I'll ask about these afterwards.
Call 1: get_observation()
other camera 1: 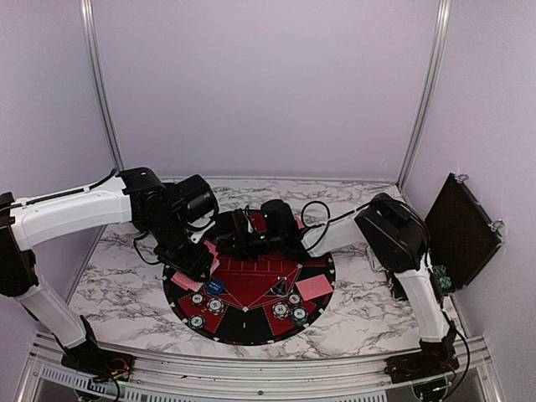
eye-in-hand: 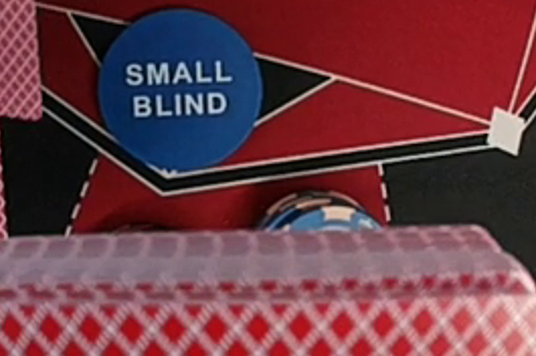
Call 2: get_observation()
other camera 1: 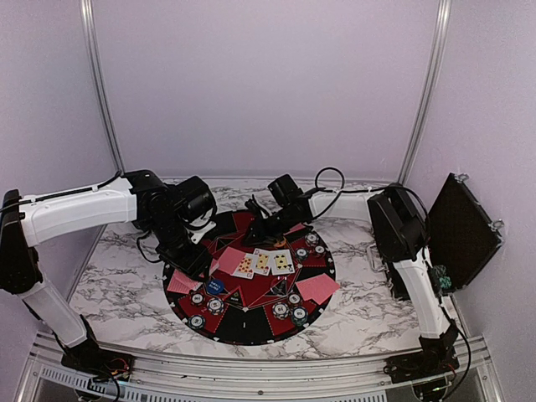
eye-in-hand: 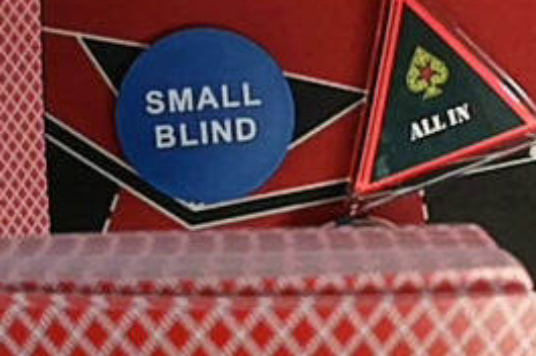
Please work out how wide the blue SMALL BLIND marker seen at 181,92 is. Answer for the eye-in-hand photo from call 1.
Best guess: 48 millimetres.
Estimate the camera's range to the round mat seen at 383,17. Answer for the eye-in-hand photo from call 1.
Around 201 millimetres.
